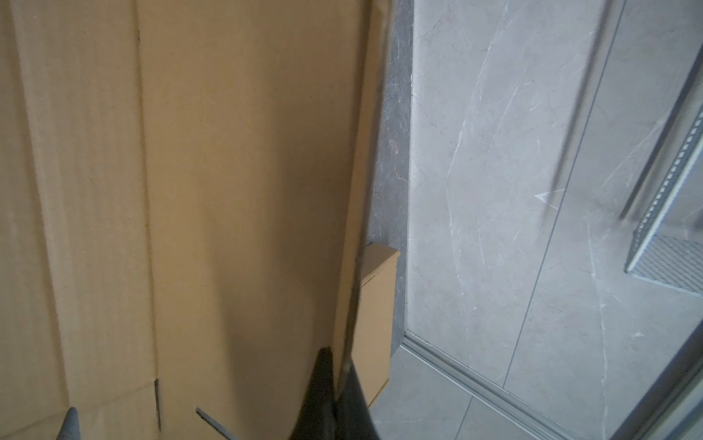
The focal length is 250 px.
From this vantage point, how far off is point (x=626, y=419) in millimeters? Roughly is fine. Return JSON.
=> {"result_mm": 410}
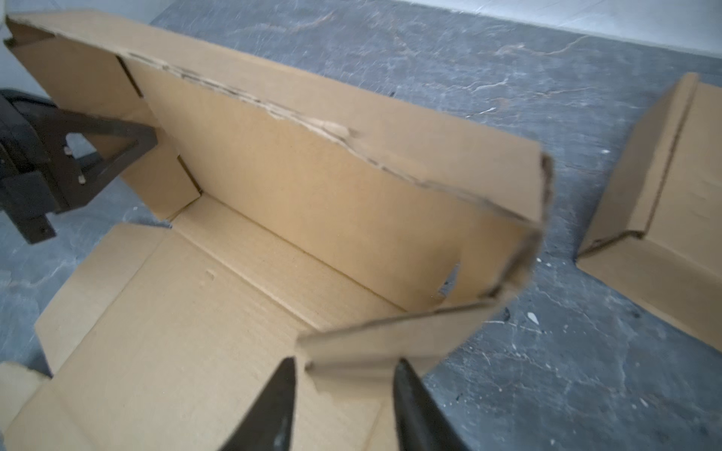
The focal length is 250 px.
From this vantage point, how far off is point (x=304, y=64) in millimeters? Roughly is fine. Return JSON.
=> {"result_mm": 363}
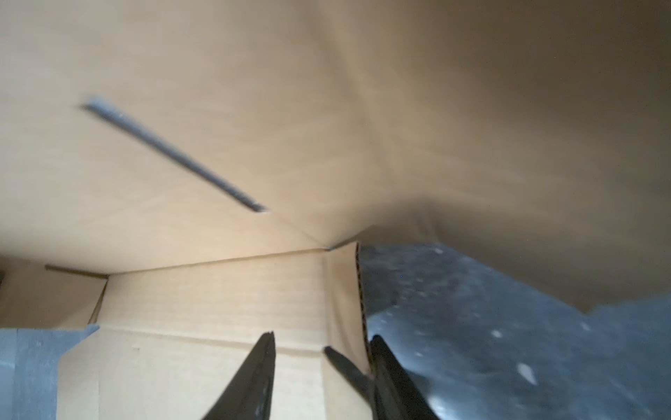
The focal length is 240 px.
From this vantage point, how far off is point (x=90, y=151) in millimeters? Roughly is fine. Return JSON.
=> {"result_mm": 65}
